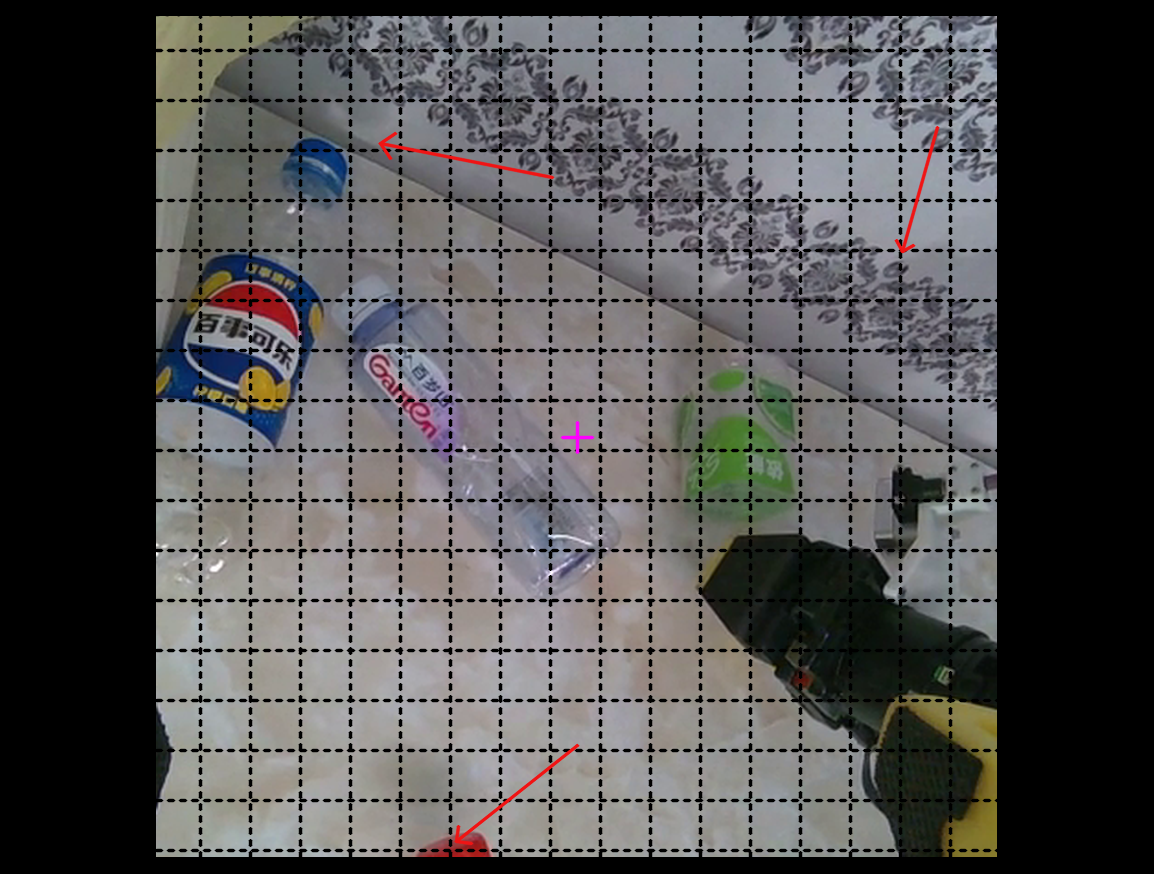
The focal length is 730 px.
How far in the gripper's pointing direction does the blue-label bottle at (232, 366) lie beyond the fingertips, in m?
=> 0.212 metres
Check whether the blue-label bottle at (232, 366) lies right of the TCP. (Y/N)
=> N
